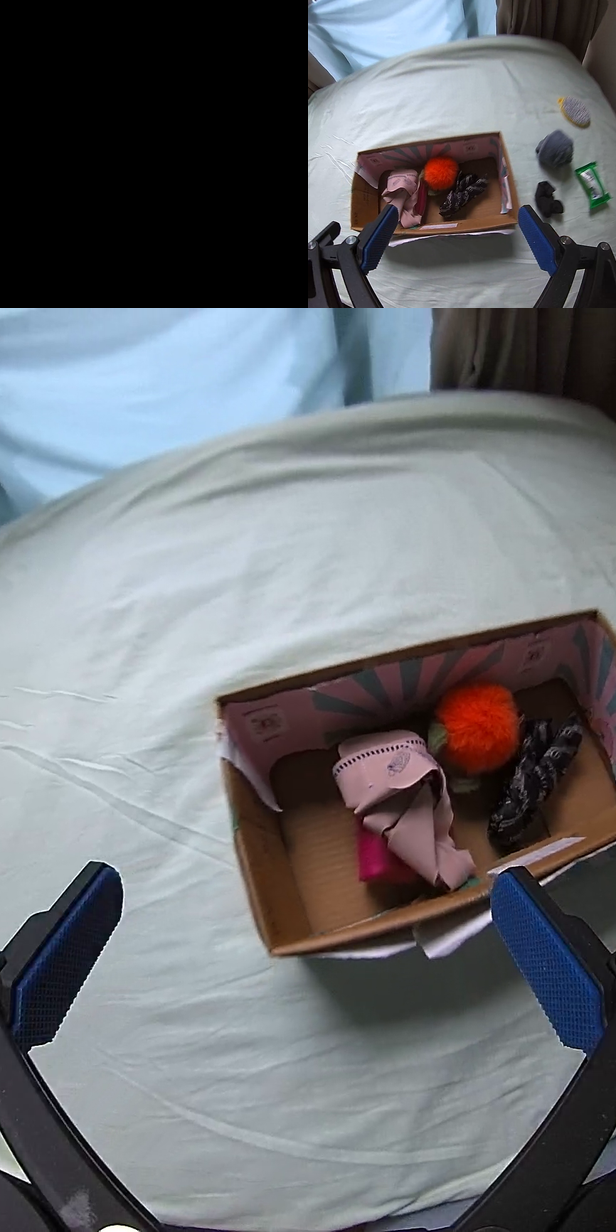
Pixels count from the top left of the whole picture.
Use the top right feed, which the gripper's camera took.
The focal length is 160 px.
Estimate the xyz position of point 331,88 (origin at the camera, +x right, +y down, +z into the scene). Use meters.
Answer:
(-0.775, -0.408, 0.653)

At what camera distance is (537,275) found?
23.1 centimetres

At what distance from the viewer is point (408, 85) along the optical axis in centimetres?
51.1

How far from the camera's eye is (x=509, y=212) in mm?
255

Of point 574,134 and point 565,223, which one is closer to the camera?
point 565,223

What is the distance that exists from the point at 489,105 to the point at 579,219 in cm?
37.9

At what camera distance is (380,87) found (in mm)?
537

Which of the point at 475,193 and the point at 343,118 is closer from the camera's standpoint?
the point at 475,193

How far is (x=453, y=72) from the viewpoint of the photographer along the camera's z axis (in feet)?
1.668

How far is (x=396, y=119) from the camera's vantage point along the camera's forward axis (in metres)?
0.451

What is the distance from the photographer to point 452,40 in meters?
0.786

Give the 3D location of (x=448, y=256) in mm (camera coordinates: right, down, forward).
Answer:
(-27, 210, 276)

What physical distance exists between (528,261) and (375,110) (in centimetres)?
62.3

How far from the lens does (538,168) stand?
1.100 feet

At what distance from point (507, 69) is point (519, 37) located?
0.238m

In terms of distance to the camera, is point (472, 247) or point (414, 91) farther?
point (414, 91)

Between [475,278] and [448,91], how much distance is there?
1.661ft
